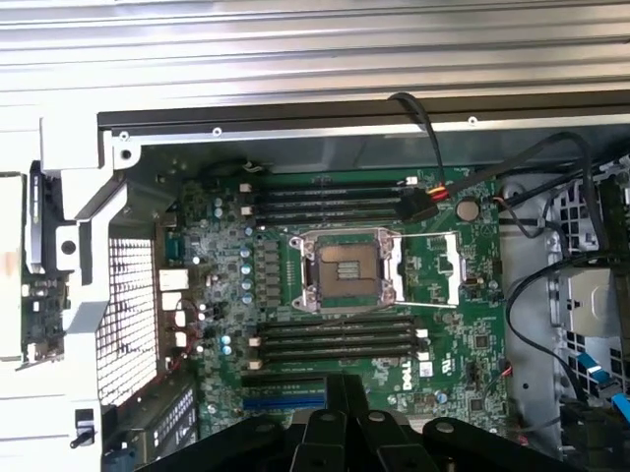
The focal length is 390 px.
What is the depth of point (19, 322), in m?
0.291
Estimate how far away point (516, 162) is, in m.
0.233
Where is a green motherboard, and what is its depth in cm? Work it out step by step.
Pixel: (291, 255)
Endpoints: (205, 308), (502, 299)
Span in the image = sqrt((502 - 205)**2 + (308 - 299)**2) = 297 px
True span ~ 27.2 cm
Distance = focal length * true span / span in the image = 390 * 27.2 / 297 = 35.7 cm
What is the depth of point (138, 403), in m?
0.283
